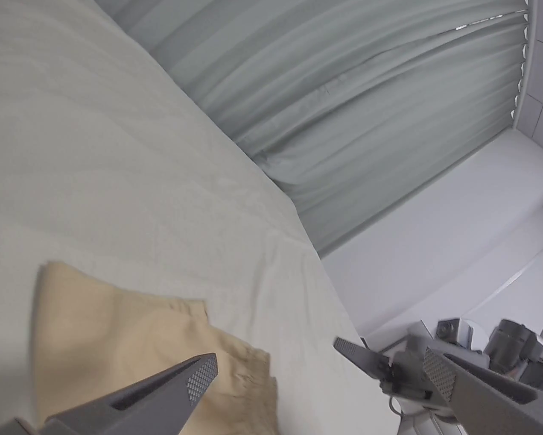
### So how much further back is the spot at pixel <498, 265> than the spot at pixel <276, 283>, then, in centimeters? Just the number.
83.3

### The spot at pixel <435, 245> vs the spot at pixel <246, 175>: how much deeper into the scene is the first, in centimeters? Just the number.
70.6

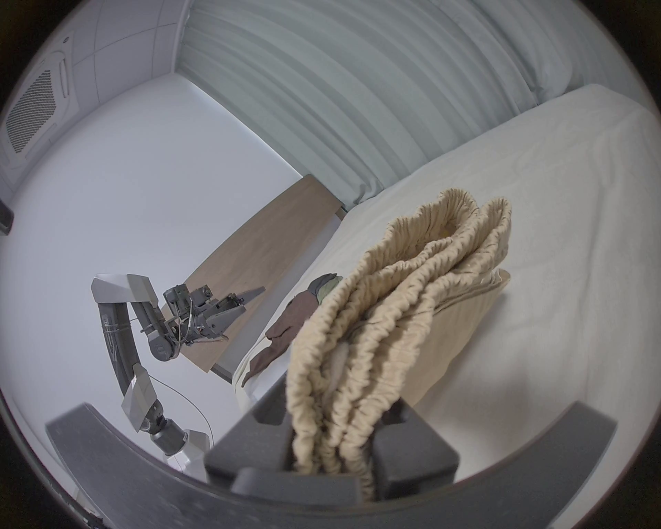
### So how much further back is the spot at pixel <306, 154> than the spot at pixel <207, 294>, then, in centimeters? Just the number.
92.0

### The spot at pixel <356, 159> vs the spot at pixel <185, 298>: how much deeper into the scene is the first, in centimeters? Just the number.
83.1

